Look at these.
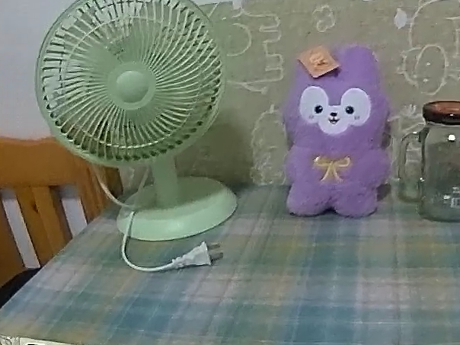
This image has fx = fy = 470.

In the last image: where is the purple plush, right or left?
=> right
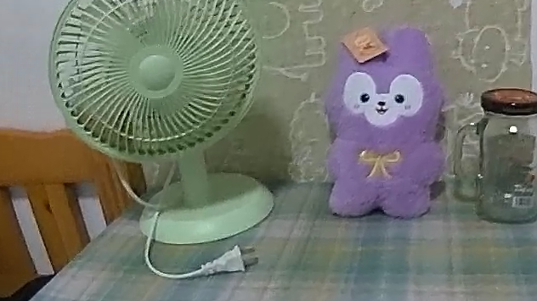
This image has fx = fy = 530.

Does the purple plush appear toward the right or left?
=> right
